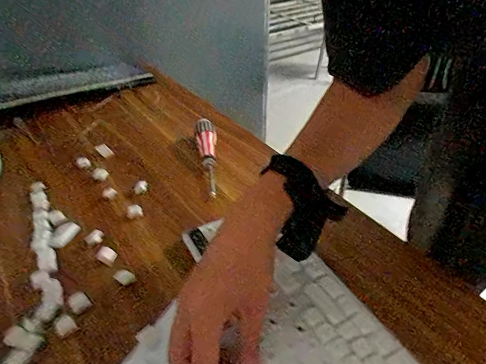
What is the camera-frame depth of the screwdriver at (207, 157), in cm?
60.1
